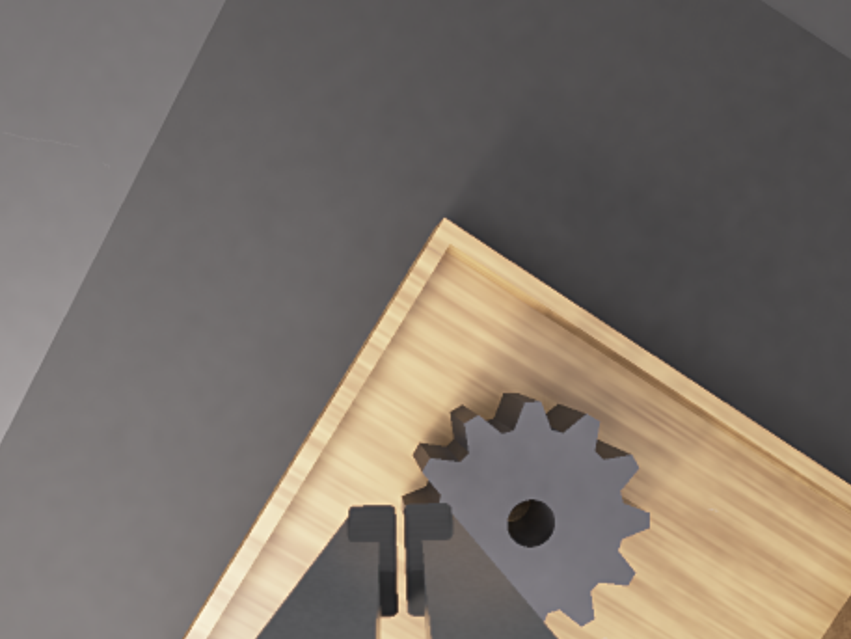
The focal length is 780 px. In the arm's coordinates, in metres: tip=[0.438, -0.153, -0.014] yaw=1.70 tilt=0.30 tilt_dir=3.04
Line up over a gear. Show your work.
Gear: at (550, 472)
Going straight down, the gripper lands at: (379, 460)
Offset right in the image ≈ 0.032 m
Offset up in the image ≈ 0.000 m
Image right, in the arm's axes = (cos(yaw), sin(yaw)) = (cos(1.70), sin(1.70)) = (-0.129, 0.992)
Image up, in the arm's axes = (-sin(yaw), cos(yaw)) = (-0.992, -0.129)
Move = offset right × image right + offset up × image up = 0.032 × (-0.129, 0.992) + 0.000 × (-0.992, -0.129) = (-0.004, 0.032) m
Goal = tip + move = (0.438, -0.153) + (-0.004, 0.032) = (0.434, -0.121) m
Length of the move = √((-0.004)² + 0.032²) = 0.032 m
Lined up to begin with (within 0.02 m)? 0.032 ≥ 0.02, so no
